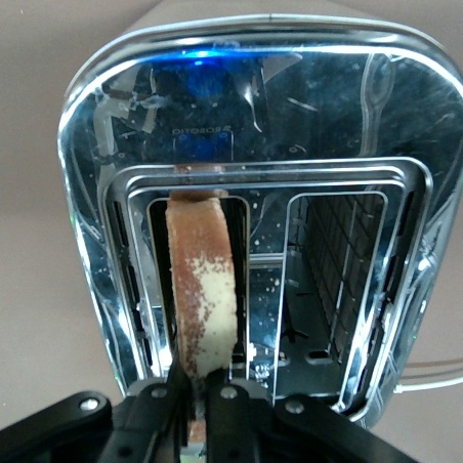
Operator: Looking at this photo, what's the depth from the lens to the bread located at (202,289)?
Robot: 11.8 cm.
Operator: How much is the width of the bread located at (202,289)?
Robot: 1.9 cm.
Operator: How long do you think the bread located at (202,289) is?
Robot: 6.1 cm.
